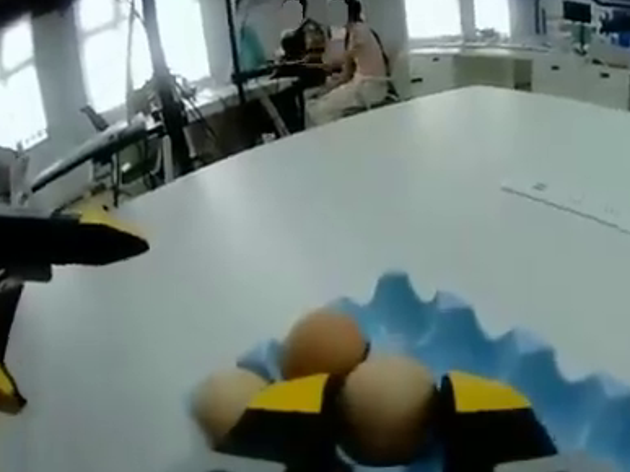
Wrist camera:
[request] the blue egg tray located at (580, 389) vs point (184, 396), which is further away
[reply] Point (184, 396), I'd say.
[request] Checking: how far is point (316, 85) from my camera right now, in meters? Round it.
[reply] I'd estimate 2.28 meters.
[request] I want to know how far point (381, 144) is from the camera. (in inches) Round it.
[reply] 20 inches from the camera.
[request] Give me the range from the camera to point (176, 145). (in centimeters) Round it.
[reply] Point (176, 145) sits about 74 centimeters away.
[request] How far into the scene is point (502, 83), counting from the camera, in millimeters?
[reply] I'd estimate 2622 millimeters.
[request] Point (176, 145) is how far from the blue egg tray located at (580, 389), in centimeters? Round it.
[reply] 82 centimeters
